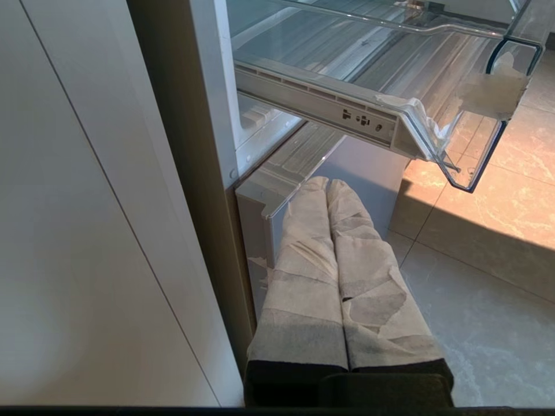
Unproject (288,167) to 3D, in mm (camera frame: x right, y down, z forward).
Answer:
(13, -50, 464)

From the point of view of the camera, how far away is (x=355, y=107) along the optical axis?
0.361 m

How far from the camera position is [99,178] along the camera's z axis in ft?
1.014

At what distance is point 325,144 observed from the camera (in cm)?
49.5

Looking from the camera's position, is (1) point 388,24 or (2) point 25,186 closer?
(2) point 25,186

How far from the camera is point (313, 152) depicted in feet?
1.587

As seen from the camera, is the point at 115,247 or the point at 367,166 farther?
the point at 367,166

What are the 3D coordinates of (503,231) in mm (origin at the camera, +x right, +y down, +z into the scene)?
(856, 88, 1396)

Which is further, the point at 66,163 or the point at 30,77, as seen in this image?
the point at 66,163

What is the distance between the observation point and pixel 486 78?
274mm

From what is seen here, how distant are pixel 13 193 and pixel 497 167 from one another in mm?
1794

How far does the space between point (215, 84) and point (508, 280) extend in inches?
50.76

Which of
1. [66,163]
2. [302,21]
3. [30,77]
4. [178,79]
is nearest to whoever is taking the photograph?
[30,77]

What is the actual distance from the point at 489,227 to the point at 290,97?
129.9 centimetres

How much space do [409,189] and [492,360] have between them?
2.353 feet

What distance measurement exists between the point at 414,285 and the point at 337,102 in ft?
3.409

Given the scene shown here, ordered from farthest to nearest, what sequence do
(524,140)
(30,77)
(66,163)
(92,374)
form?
(524,140) > (92,374) > (66,163) > (30,77)

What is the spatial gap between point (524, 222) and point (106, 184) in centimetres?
156.1

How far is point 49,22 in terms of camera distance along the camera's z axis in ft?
0.756

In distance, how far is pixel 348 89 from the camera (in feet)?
1.203

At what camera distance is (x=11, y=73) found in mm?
225

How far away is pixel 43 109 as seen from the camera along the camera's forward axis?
0.818ft

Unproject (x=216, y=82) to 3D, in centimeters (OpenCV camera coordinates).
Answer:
(-5.6, -11.6, 35.2)
